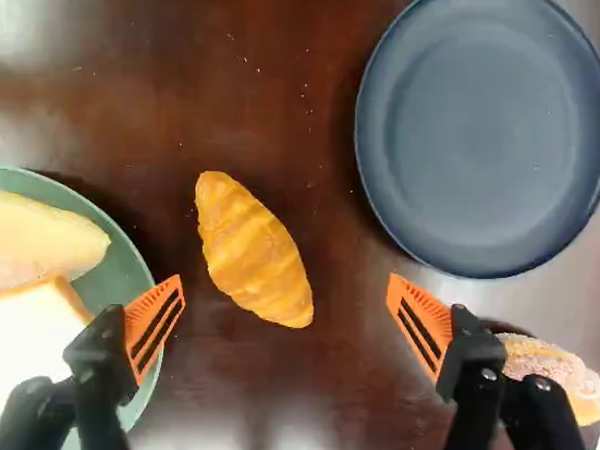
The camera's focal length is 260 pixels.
Query: Which way does the empty dark blue plate at (x=485, y=124) travel if it's shoved outward, away from the photo's middle, left or right?
Result: right
Query: A puck slides from the empty dark blue plate at (x=485, y=124) horizontally toward the left border of the image. Will it go over the image's central vertical line?
Result: yes
